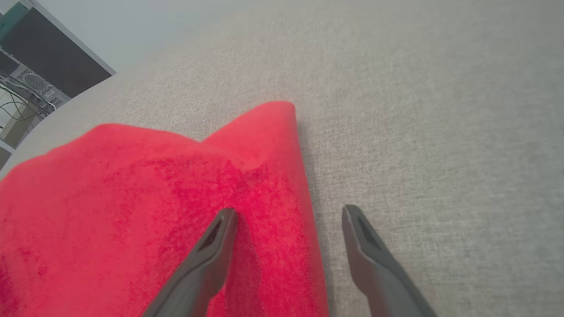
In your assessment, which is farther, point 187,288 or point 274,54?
point 274,54

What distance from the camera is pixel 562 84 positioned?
10.4 centimetres

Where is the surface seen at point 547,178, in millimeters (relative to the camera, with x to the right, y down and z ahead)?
(94, 7, 88)

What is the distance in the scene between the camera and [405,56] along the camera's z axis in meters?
0.149

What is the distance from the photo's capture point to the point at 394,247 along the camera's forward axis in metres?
0.097

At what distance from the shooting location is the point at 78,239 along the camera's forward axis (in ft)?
0.393

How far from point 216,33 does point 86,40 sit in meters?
0.654

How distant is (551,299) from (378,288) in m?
0.058

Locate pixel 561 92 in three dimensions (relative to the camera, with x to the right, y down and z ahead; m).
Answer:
(0.112, -0.027, 0.103)

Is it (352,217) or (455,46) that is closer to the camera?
(352,217)

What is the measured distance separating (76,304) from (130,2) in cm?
72.2

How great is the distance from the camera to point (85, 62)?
1520 mm

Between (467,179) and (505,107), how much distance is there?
3.8 centimetres

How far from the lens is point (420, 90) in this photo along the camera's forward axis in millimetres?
132

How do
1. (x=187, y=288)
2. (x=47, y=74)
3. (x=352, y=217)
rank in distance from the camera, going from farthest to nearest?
(x=47, y=74)
(x=352, y=217)
(x=187, y=288)

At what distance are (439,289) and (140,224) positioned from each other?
12.2 cm

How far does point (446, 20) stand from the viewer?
151 mm

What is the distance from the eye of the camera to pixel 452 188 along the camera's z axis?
10.0 centimetres

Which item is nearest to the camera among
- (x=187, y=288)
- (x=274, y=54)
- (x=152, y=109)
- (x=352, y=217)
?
(x=187, y=288)

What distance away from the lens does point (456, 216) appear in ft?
0.309

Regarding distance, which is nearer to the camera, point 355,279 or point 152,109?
point 355,279

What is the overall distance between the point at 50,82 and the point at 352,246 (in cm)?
165.9

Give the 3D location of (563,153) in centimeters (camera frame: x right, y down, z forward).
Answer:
(10.1, -0.2, 9.1)
